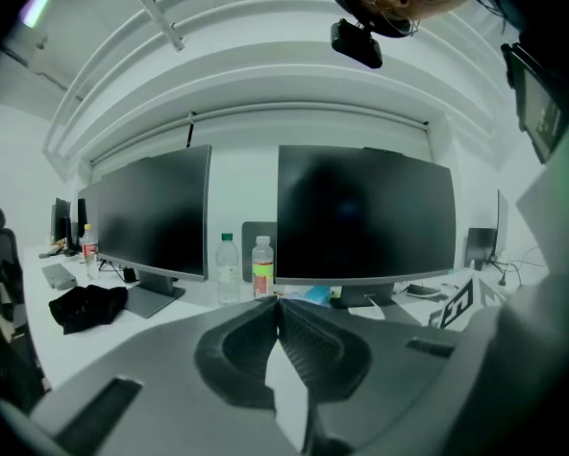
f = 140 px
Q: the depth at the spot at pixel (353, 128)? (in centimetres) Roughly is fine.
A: about 75 cm
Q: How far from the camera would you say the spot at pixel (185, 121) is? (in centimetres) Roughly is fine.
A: about 75 cm
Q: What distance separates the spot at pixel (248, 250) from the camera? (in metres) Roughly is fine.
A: about 0.50 m
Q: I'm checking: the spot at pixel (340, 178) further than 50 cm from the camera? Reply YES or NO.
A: NO
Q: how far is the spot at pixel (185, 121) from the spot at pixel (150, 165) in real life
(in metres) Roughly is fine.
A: about 0.81 m
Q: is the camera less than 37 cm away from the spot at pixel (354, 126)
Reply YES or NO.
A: NO
